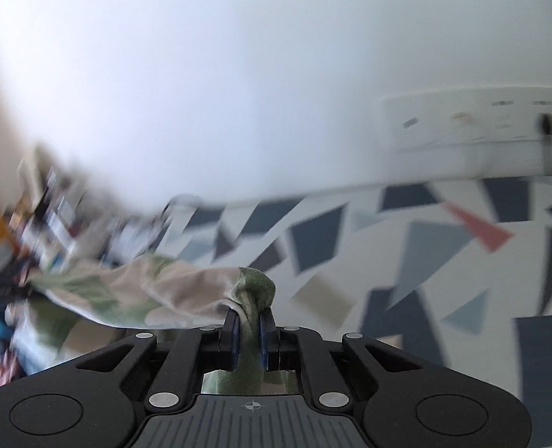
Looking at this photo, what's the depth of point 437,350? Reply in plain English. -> The distance from the camera to point 437,350 is 23.9 centimeters.
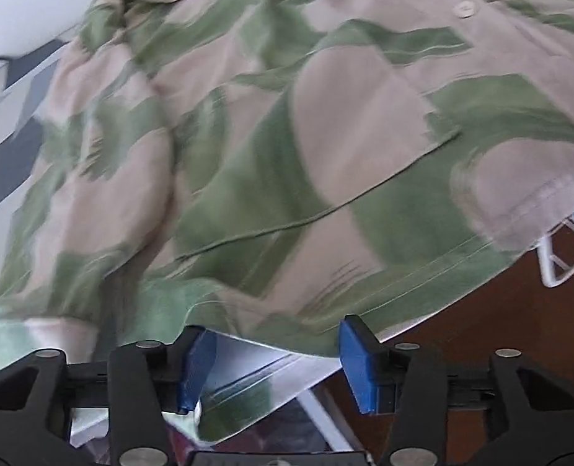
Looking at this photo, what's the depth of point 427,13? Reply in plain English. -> The distance from the camera to point 427,13 is 27.5 centimeters.
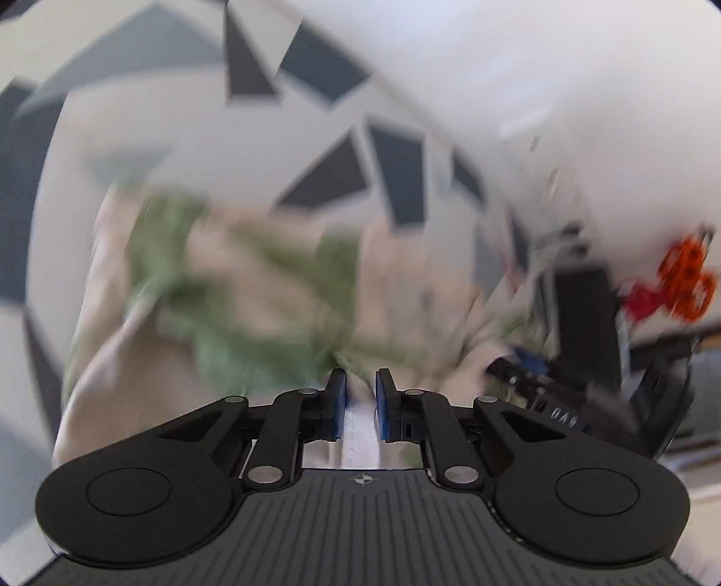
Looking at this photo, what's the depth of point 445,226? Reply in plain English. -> The distance from the camera to point 445,226 is 38.6 centimeters.
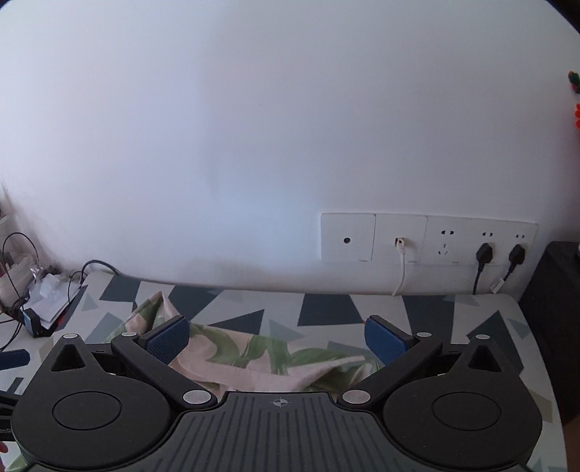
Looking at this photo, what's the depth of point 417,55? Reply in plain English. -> The distance from the camera to point 417,55 is 26.5 centimeters.
